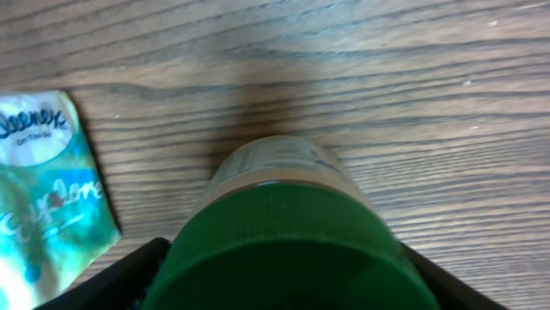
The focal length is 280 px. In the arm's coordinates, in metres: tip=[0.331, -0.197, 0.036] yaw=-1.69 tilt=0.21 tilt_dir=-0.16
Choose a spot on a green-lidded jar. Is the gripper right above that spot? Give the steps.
Green-lidded jar: at (285, 245)
Where the gripper would land: (273, 203)
Offset right in the picture ≈ 0.002 m
Offset up in the picture ≈ 0.024 m (measured parallel to the ground, though from here the point appears below the landing spot)
Picture right, in the arm's axes = (cos(yaw), sin(yaw)) = (cos(-1.69), sin(-1.69)) = (-0.119, -0.993)
Picture up, in the arm's axes = (-sin(yaw), cos(yaw)) = (0.993, -0.119)
Move = offset right · picture right + offset up · picture up = 0.002 · (-0.119, -0.993) + 0.024 · (0.993, -0.119) = (0.024, -0.005) m
New position = tip + move = (0.331, -0.197) + (0.024, -0.005) = (0.355, -0.202) m
Length of the move = √(0.024² + (-0.005)²) = 0.025 m
Lined up (within 0.02 m)? 0.025 ≥ 0.02, so no
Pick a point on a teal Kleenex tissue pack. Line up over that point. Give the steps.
Teal Kleenex tissue pack: at (58, 227)
Where the gripper would land: (273, 203)
Offset right in the picture ≈ -0.083 m
Offset up in the picture ≈ 0.002 m
Picture right, in the arm's axes = (cos(yaw), sin(yaw)) = (cos(-1.69), sin(-1.69)) = (-0.119, -0.993)
Picture up, in the arm's axes = (-sin(yaw), cos(yaw)) = (0.993, -0.119)
Move = offset right · picture right + offset up · picture up = -0.083 · (-0.119, -0.993) + 0.002 · (0.993, -0.119) = (0.012, 0.082) m
New position = tip + move = (0.331, -0.197) + (0.012, 0.082) = (0.343, -0.115) m
Length of the move = √(0.012² + 0.082²) = 0.083 m
Lined up before the move (within 0.02 m)? 0.083 ≥ 0.02, so no
